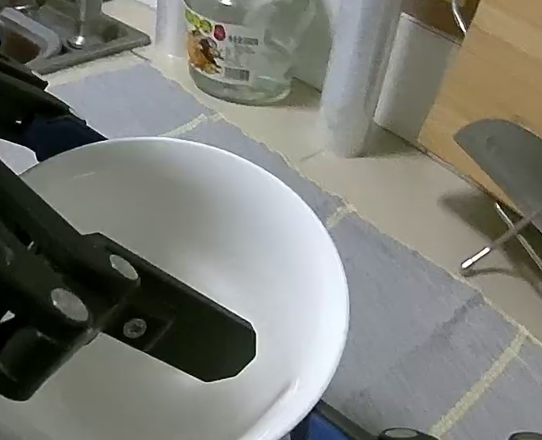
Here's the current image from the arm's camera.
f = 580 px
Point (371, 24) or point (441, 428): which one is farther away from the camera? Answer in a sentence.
That's point (371, 24).

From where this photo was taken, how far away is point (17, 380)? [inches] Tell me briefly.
3.3in, roughly.

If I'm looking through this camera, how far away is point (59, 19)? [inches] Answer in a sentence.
I'd estimate 25.2in.

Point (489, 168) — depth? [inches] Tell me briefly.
14.8in or so.

